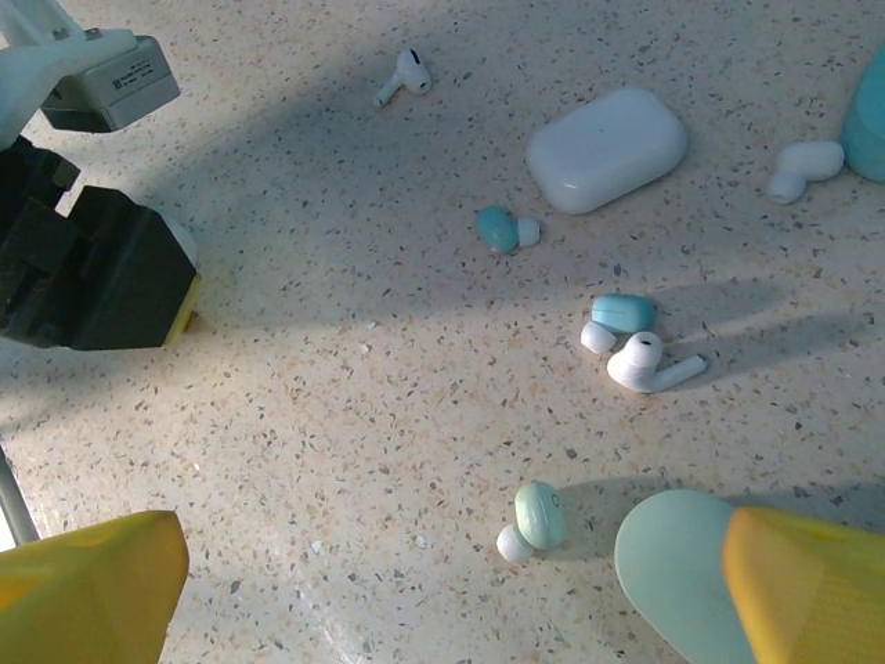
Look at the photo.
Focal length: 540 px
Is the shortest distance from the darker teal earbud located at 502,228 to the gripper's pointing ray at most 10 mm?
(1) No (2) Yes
1

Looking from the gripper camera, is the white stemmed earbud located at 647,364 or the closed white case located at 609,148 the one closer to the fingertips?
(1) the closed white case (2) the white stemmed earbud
2

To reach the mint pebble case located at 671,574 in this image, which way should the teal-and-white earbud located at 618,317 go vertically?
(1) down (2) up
1

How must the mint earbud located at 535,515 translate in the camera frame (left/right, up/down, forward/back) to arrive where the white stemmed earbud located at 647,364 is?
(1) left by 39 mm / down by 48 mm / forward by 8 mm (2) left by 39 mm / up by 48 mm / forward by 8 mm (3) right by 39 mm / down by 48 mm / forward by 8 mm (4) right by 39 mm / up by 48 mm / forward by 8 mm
4

